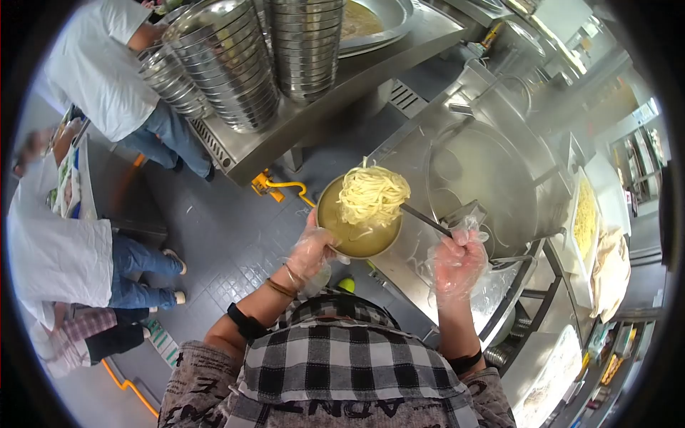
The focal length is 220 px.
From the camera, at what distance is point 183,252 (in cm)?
117.0

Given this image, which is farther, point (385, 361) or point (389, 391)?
point (385, 361)

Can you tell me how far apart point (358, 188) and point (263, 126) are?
351 mm

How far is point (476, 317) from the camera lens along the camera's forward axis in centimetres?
55.5

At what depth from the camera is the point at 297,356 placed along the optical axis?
0.18 metres

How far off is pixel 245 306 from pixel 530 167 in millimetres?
985

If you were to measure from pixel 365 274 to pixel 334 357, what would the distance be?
1.17 m

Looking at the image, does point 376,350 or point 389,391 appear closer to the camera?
point 389,391

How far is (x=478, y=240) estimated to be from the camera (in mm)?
269

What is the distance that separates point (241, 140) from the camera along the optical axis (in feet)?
1.75

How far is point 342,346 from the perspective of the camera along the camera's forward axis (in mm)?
213

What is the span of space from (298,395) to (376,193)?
0.765 feet

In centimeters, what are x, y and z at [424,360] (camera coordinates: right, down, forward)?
(9.5, 16.8, 19.9)

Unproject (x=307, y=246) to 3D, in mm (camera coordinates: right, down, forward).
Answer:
(-58, 52, 354)

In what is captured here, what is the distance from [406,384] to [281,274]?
25.3cm

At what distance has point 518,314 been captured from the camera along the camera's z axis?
4.166ft

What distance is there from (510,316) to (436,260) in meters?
1.38

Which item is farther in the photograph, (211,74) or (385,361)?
(211,74)

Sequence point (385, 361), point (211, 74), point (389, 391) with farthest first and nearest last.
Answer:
1. point (211, 74)
2. point (385, 361)
3. point (389, 391)

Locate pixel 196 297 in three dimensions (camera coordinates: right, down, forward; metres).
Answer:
(-0.915, 0.517, 1.089)

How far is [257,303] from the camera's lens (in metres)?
0.31

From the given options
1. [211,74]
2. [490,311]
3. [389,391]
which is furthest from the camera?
[490,311]

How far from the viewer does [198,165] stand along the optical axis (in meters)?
1.12
